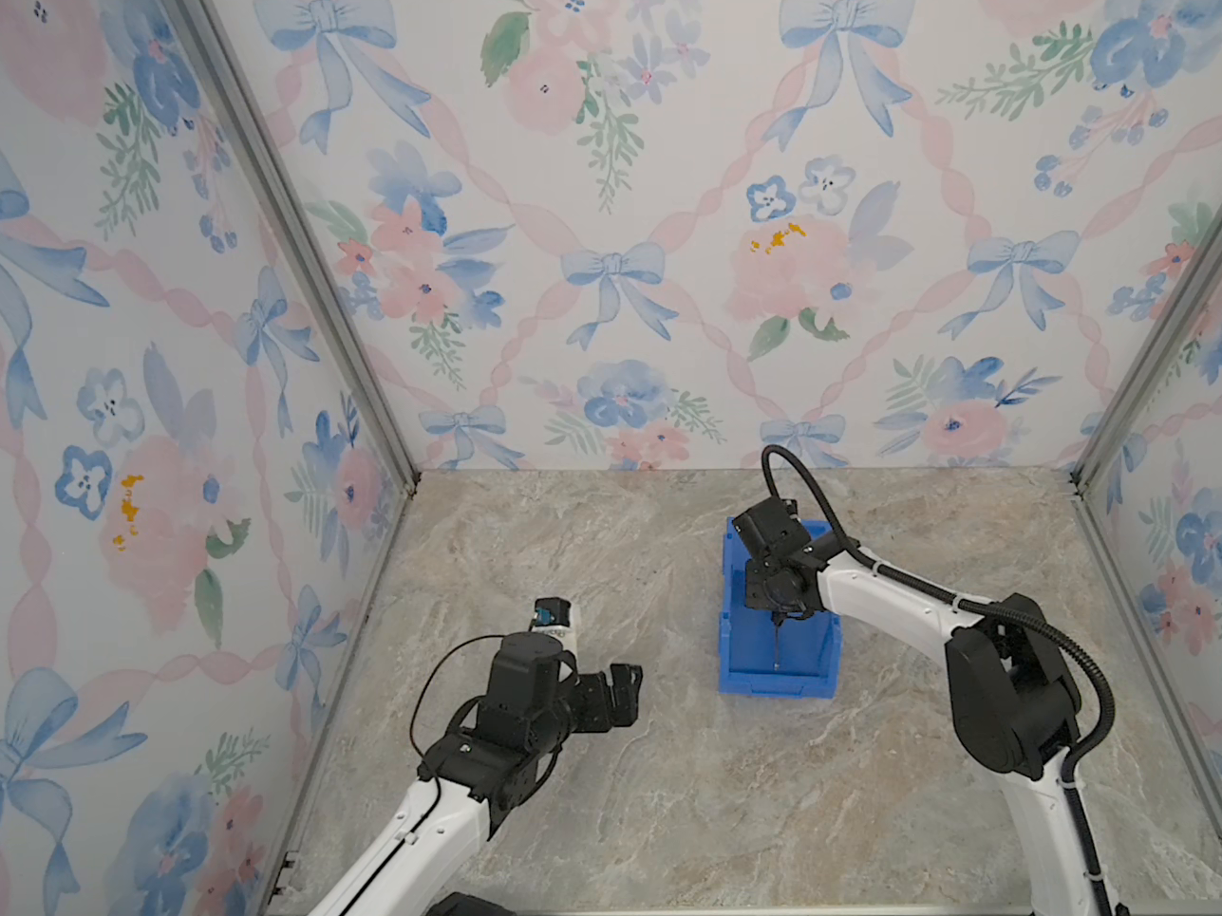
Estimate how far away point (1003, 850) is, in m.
0.844
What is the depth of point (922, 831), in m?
0.859
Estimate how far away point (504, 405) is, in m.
1.149
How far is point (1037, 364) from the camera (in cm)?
109.5
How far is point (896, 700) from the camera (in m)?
0.964
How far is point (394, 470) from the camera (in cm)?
121.6
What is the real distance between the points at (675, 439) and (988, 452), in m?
0.544
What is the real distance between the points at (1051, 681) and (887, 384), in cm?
64.8
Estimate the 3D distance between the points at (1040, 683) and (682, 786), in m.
0.471
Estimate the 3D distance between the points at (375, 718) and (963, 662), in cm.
76.8
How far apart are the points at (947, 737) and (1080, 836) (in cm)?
31.8
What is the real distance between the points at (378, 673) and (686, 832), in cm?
48.5
